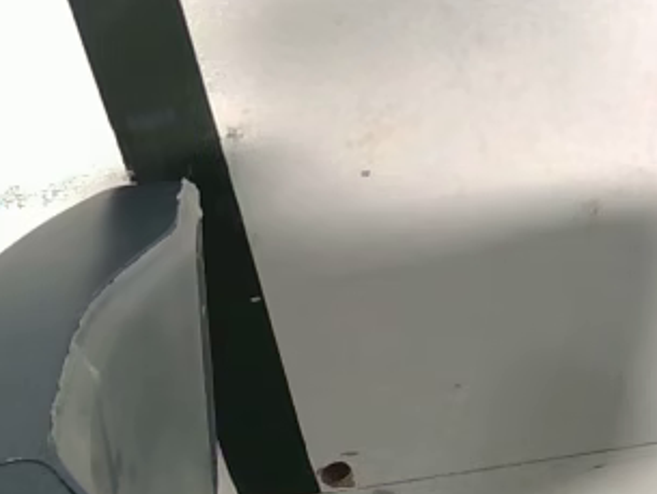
depth of the point at x=505, y=5
From where the picture was taken, the point at x=505, y=5 is about 15.8 centimetres away.

What distance separates the point at x=339, y=419 from the camera?
From the lens, the point at x=339, y=419 is about 19.8 centimetres away.

I'd like the distance from the camera to the point at x=623, y=160.
As far as I can tell, the point at x=623, y=160 is 17.4 centimetres from the camera.

Compared with the point at x=309, y=39, is the point at x=362, y=430 closer to the camera? (Y/N)
N

Which is the closer of the two, the point at x=474, y=160 or the point at x=530, y=477?
When the point at x=474, y=160 and the point at x=530, y=477 are compared by distance to the camera, the closer is the point at x=474, y=160.

